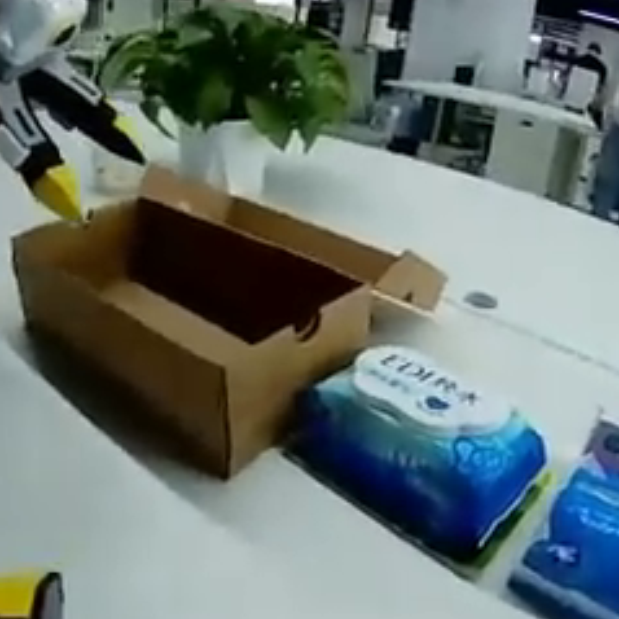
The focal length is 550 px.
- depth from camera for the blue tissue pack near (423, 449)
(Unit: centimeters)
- about 30.8 centimeters
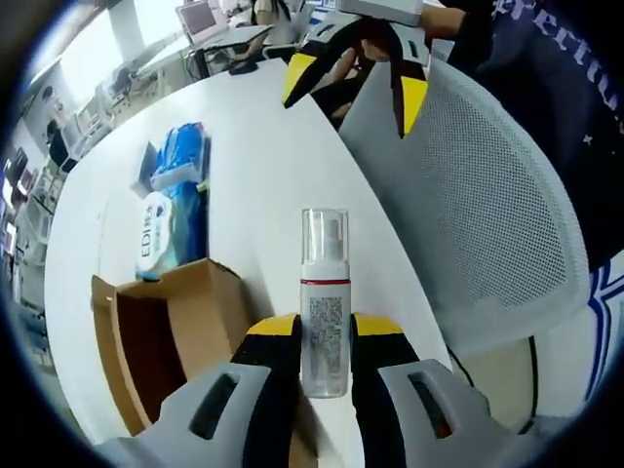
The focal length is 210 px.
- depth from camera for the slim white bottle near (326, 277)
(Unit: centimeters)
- about 10.6 centimeters
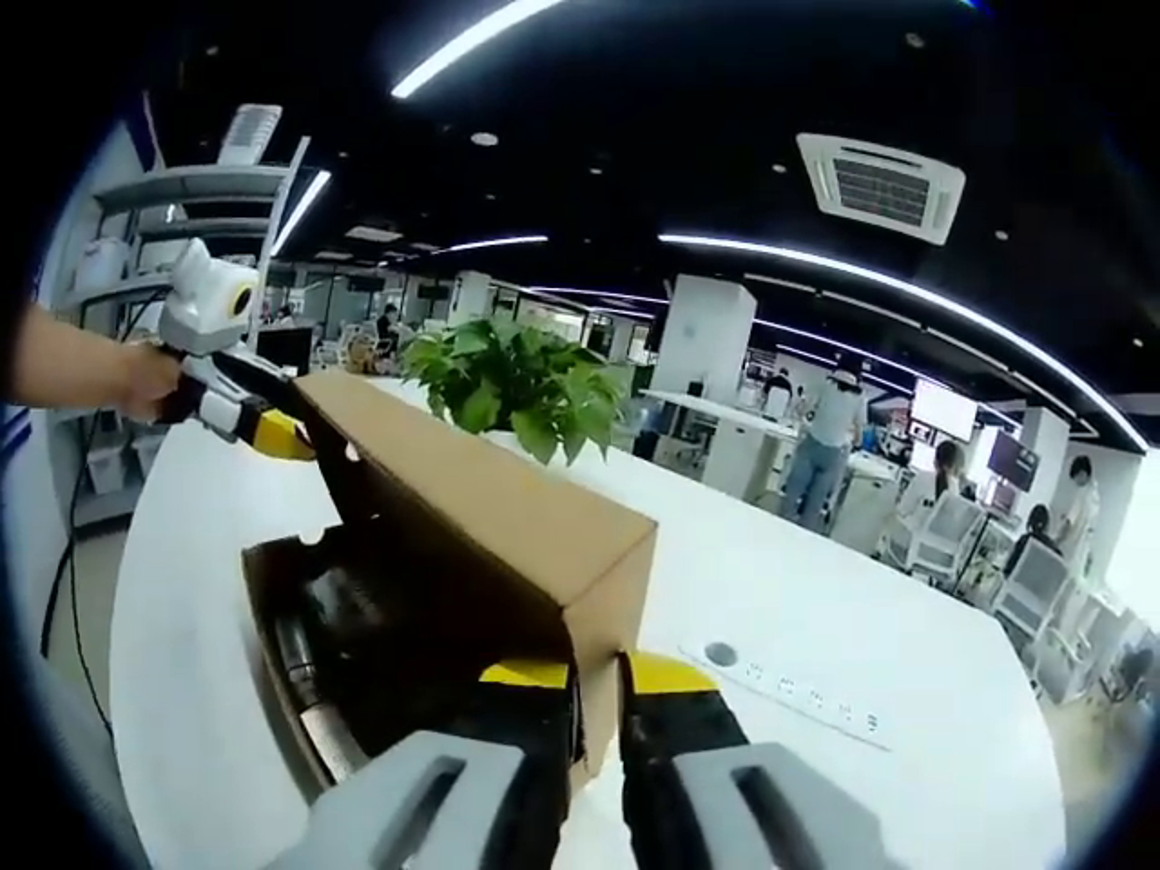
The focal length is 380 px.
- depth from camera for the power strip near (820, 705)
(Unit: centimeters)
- about 30.5 centimeters
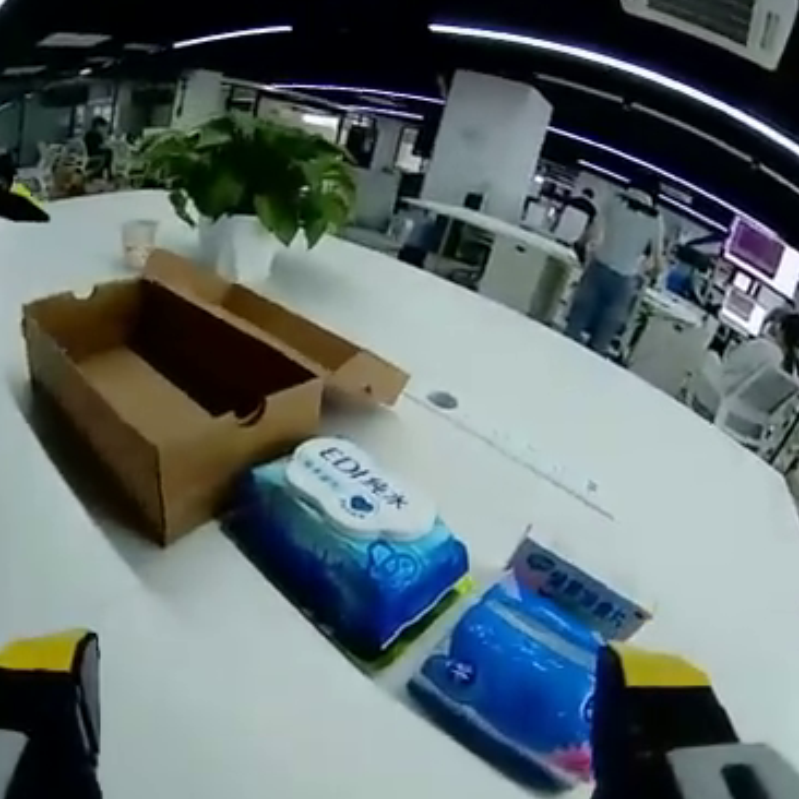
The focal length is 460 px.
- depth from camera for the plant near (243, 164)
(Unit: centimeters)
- about 62.1 centimeters
